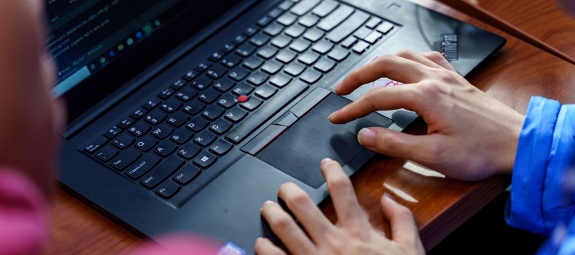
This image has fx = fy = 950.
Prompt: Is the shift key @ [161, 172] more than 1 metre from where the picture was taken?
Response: No.

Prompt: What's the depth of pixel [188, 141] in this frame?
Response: About 84.8 centimetres.

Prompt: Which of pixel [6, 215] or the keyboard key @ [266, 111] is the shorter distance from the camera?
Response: Pixel [6, 215].

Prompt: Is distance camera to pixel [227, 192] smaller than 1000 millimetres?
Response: Yes.

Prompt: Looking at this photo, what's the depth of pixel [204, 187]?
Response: About 80.6 centimetres.

